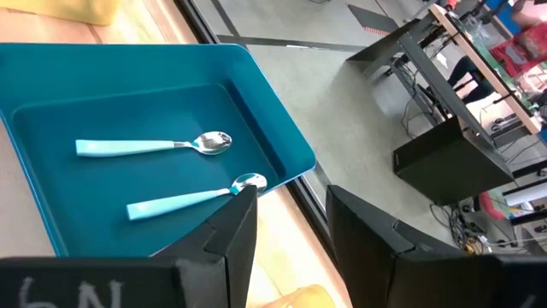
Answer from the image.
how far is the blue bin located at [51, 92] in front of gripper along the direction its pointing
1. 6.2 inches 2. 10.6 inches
1
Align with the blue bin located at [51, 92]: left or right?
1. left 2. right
1
